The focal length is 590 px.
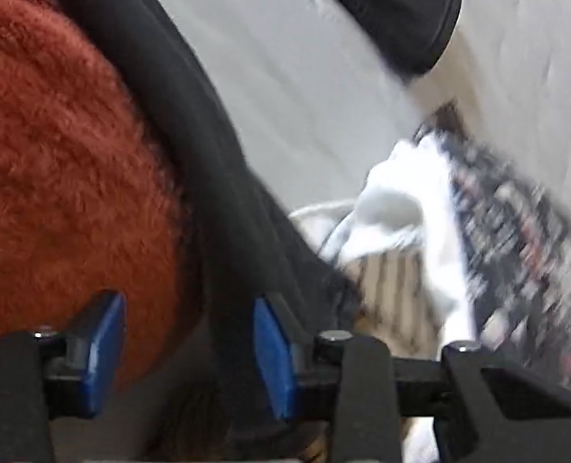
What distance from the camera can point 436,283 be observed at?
1.049 ft

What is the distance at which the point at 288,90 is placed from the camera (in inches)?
16.22

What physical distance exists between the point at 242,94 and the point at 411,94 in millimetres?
210

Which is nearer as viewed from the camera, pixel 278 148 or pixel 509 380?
pixel 509 380

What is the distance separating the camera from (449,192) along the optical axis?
37.5 cm

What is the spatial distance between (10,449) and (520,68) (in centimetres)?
80.7

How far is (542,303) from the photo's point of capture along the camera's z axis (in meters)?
0.342

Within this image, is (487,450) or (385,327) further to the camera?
(385,327)

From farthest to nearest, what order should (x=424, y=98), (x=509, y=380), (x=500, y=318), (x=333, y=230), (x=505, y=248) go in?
(x=424, y=98)
(x=333, y=230)
(x=505, y=248)
(x=500, y=318)
(x=509, y=380)

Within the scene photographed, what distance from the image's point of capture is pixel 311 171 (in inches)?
16.28

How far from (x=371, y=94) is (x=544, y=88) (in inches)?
18.16

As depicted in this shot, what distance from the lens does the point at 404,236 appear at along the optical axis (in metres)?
0.346

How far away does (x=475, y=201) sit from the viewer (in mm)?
367

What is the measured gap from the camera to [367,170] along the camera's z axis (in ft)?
1.506

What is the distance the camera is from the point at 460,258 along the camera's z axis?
32.6 centimetres

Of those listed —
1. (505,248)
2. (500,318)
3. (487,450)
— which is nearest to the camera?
(487,450)

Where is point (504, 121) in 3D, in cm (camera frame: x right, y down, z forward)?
(26.6, -12.4, 66.7)

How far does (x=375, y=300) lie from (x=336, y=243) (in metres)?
0.083

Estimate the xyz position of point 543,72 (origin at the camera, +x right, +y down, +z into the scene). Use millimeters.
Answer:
(402, -228, 818)

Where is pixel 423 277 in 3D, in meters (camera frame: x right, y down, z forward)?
(0.078, 0.027, 0.325)

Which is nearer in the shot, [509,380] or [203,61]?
[509,380]

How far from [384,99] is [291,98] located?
11.7cm

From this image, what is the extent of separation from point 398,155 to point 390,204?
107mm
